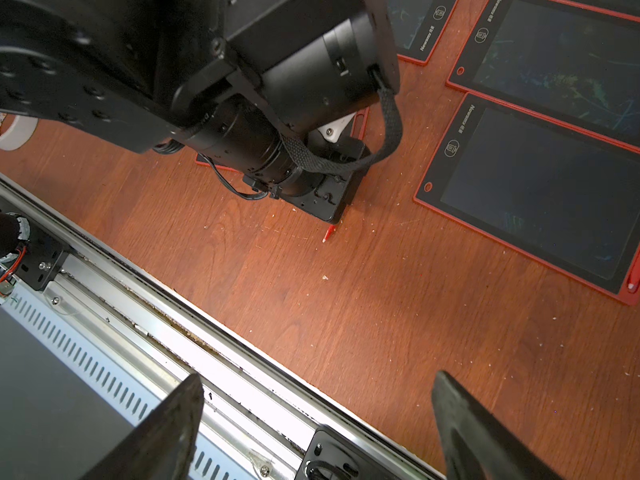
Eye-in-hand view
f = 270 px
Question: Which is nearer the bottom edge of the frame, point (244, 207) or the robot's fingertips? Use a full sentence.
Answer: The robot's fingertips are nearer the bottom of the frame than point (244, 207).

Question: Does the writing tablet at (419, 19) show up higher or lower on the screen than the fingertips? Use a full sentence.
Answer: The writing tablet at (419, 19) is higher in the picture.

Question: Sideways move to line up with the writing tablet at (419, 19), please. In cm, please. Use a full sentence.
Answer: To line the gripper up with the writing tablet at (419, 19), it needs to move 12.1 cm right.

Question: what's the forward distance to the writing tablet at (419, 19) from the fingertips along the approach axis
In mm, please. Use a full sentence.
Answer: The forward distance from the fingertips along the approach axis to the writing tablet at (419, 19) is 368 mm.

